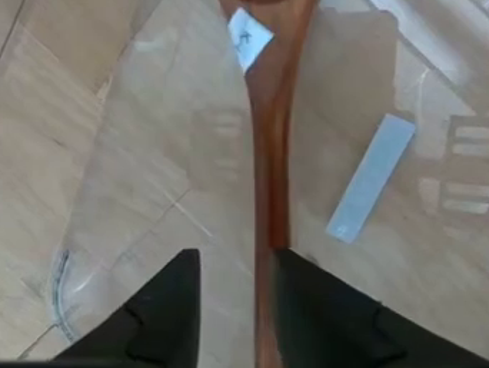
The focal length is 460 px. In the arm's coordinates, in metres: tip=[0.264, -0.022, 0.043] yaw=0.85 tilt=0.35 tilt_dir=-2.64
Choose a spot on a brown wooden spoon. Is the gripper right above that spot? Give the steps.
Brown wooden spoon: at (262, 98)
Going straight down, the gripper lands at: (263, 216)
Offset right in the picture ≈ -0.003 m
Offset up in the picture ≈ 0.036 m
Picture right, in the arm's axes = (cos(yaw), sin(yaw)) = (cos(0.85), sin(0.85)) = (0.660, 0.751)
Picture up, in the arm's axes = (-sin(yaw), cos(yaw)) = (-0.751, 0.660)
Move = offset right * picture right + offset up * picture up = -0.003 * (0.660, 0.751) + 0.036 * (-0.751, 0.660) = (-0.029, 0.022) m
Target = tip + move = (0.264, -0.022) + (-0.029, 0.022) = (0.235, 0.000) m
Distance to move = sqrt((-0.029)^2 + 0.022^2) = 0.036 m
Lined up (within 0.02 m)? 0.036 >= 0.02, so no
